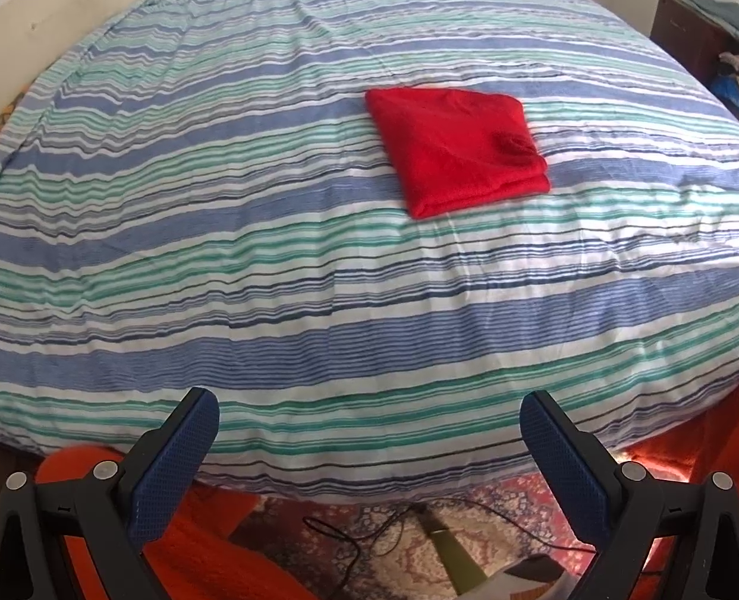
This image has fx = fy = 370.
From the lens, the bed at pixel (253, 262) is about 38.7cm away.
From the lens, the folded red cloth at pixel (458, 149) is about 39.7cm away.
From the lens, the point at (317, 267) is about 37.5cm away.
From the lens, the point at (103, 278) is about 40.5cm away.
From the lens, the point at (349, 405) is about 29.8cm away.
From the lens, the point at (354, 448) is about 28.0cm away.
